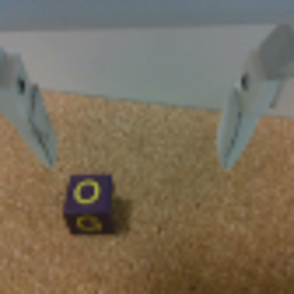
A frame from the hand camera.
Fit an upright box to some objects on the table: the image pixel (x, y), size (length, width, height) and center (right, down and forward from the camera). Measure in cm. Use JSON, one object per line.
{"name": "purple cube", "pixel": [89, 197], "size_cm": [3.6, 3.6, 3.4], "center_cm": [-4.4, 4.7, 29.6]}

